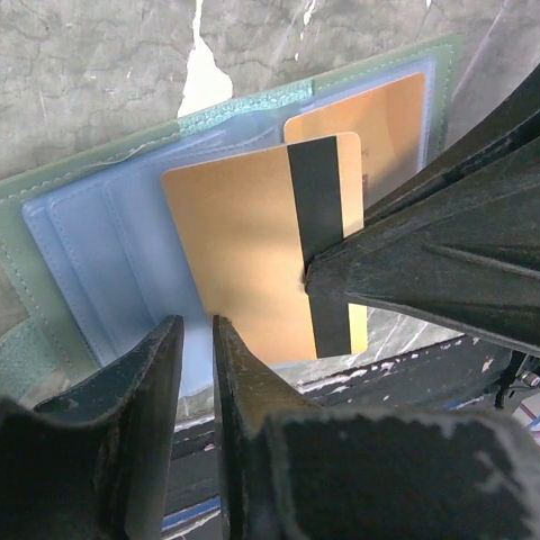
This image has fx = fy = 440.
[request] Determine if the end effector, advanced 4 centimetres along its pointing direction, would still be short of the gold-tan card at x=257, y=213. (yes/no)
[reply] No
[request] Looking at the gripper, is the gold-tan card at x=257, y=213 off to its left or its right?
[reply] Right
